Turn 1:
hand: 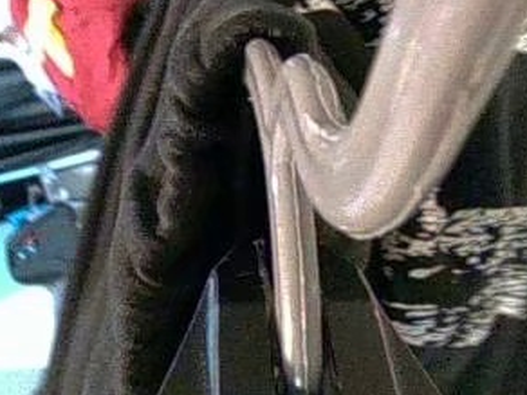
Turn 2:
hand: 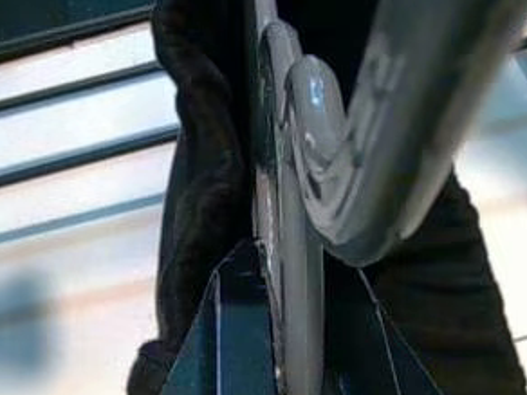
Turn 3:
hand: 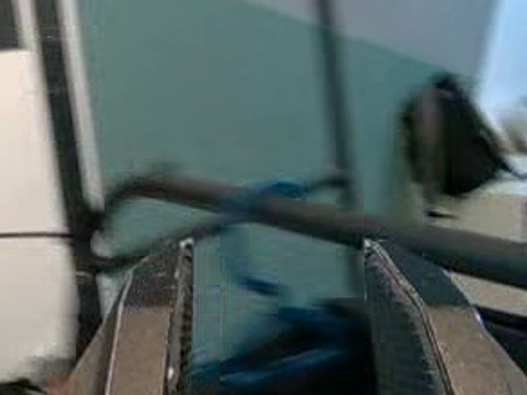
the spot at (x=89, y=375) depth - 3 in
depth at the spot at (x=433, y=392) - 3 in
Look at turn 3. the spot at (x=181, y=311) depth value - 4 in
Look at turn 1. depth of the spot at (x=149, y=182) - 4 in
